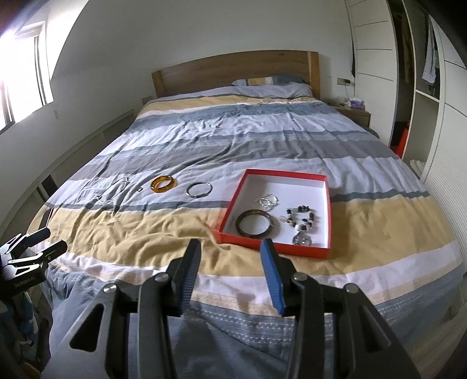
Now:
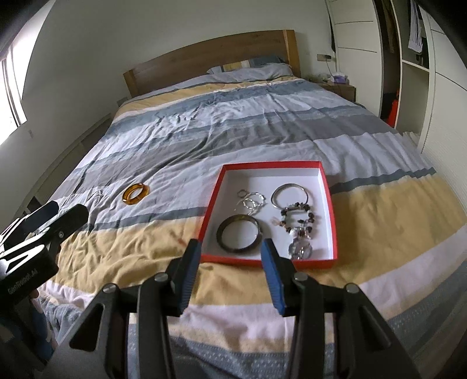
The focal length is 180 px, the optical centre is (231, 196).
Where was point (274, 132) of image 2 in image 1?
[290, 148]
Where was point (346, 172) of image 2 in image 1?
[346, 186]
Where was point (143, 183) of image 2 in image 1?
[171, 176]
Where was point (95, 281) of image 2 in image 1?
[118, 252]
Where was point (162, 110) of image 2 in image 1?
[187, 114]
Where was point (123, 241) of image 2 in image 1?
[150, 221]
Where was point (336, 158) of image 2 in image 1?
[340, 175]
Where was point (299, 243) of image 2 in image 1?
[301, 236]
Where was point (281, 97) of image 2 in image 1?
[299, 117]
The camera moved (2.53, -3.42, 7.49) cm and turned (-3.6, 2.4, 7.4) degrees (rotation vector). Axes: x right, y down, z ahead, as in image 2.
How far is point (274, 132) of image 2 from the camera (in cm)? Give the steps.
Match in image 1: (290, 148)
Lens distortion: too large to triangulate
Depth ≈ 50.8 cm
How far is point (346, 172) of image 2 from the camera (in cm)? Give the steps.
Match in image 1: (346, 186)
Lens distortion: too large to triangulate
Depth ≈ 32.8 cm
